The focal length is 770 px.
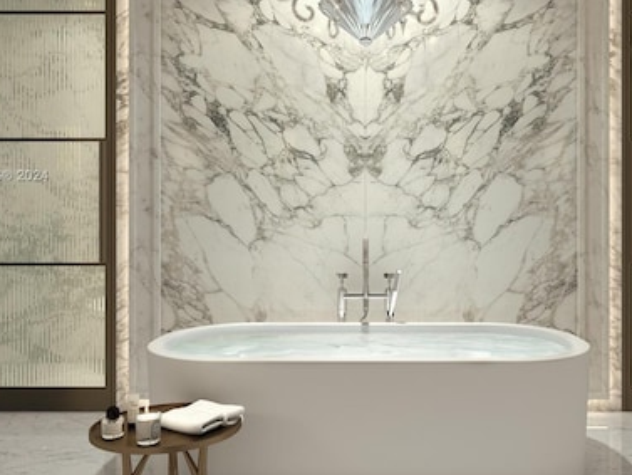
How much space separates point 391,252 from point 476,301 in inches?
21.0

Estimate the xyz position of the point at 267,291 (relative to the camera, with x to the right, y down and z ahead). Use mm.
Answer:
(-259, 286, 4229)

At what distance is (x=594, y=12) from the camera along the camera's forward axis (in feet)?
13.0

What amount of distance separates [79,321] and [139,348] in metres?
0.35

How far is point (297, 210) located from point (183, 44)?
109cm

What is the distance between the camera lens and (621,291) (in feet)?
13.4

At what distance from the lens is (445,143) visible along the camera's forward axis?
4.10m

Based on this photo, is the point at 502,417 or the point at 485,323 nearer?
the point at 502,417

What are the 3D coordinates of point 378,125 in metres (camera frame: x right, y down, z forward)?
(0.34, -0.61, 4.12)

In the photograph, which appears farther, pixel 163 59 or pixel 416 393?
pixel 163 59

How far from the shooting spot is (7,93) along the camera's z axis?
4.21m

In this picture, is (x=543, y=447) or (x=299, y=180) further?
(x=299, y=180)

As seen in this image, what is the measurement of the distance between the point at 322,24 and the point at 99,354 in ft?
7.06

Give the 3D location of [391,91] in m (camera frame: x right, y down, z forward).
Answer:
(0.41, -0.79, 4.10)

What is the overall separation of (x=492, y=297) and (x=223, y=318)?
57.5 inches

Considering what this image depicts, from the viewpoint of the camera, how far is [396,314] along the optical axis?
13.8 feet

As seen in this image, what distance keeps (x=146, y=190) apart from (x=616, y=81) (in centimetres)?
260

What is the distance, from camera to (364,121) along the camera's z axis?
4127 millimetres

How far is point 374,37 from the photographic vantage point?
3.69 meters

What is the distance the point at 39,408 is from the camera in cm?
433

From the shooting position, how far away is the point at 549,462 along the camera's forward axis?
295 cm
